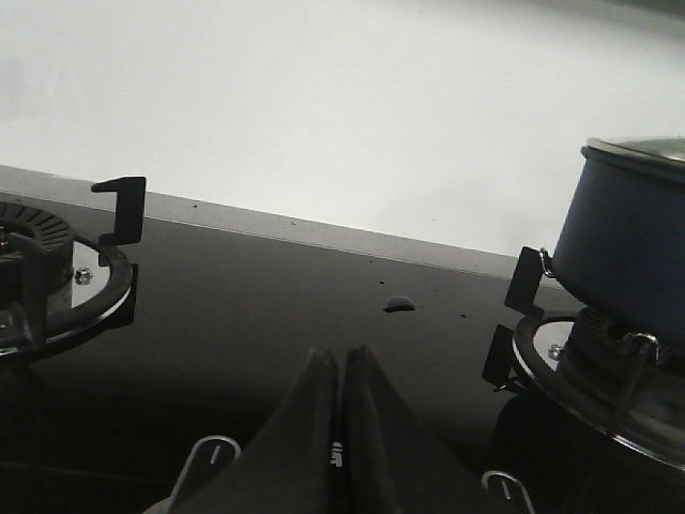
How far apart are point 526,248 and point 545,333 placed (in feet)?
0.208

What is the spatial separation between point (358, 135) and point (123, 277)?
0.287 m

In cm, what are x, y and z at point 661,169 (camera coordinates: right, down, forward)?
(16.0, -3.3, 26.8)

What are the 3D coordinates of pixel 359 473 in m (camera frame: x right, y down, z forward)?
(0.002, 0.033, 0.073)

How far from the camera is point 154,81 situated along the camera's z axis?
521 millimetres

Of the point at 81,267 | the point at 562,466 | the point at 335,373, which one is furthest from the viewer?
the point at 81,267

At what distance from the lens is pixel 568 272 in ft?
1.071

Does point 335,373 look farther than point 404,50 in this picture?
No

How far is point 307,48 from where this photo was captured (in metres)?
0.518

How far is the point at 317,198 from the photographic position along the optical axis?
0.569m

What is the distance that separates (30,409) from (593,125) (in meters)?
0.549

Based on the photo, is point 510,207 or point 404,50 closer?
point 404,50

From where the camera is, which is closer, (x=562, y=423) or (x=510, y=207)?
(x=562, y=423)

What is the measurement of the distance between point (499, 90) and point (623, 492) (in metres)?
0.394

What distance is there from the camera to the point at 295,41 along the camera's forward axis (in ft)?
1.691

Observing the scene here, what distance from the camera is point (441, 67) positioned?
0.531 m

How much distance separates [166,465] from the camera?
0.218 meters

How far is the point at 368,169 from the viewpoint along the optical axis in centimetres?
56.1

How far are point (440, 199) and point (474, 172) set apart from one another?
1.80 inches

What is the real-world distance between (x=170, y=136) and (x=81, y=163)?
96 mm

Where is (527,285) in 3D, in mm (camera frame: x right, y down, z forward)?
(140, 38, 404)

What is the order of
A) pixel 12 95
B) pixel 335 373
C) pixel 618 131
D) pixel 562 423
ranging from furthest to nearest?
pixel 618 131, pixel 12 95, pixel 562 423, pixel 335 373

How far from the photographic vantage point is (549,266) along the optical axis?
1.270 feet
